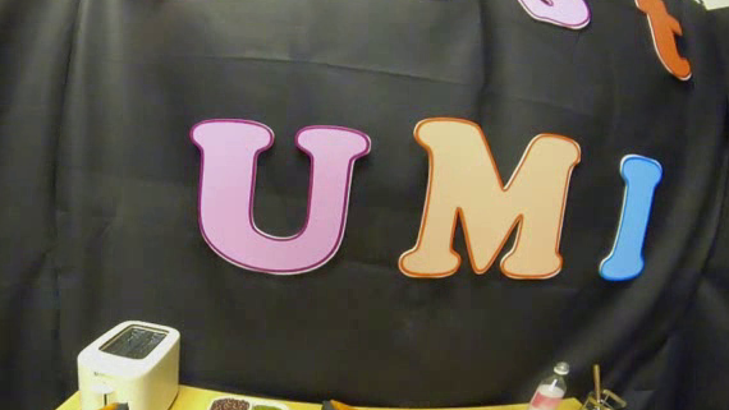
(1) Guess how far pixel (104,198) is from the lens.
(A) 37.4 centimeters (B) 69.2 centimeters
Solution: B
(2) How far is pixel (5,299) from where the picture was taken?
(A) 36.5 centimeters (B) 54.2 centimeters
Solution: B
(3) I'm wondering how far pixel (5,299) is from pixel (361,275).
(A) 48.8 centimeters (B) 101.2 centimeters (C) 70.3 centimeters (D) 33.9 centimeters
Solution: C
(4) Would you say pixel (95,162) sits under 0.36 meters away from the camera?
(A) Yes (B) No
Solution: B
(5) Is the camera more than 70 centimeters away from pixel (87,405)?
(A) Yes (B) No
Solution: B
